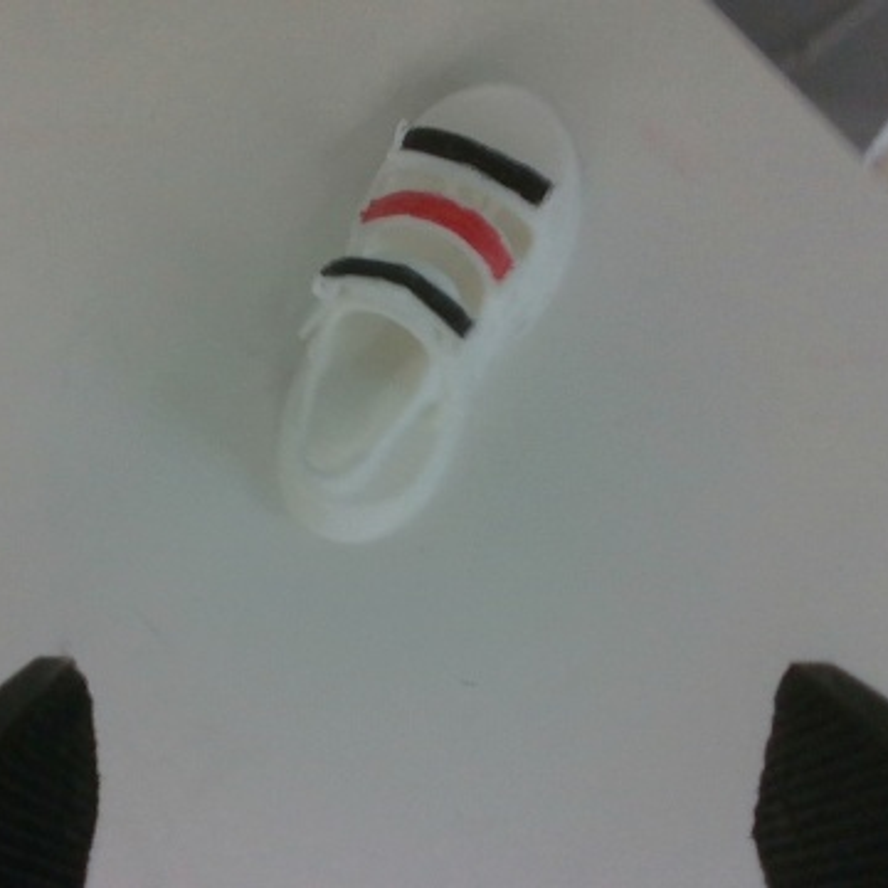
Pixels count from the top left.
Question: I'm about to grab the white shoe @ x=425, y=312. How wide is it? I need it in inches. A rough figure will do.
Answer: 2

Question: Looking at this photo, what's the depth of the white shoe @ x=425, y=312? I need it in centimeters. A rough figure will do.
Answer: 26

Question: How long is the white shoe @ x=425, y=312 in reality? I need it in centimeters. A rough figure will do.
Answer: 13

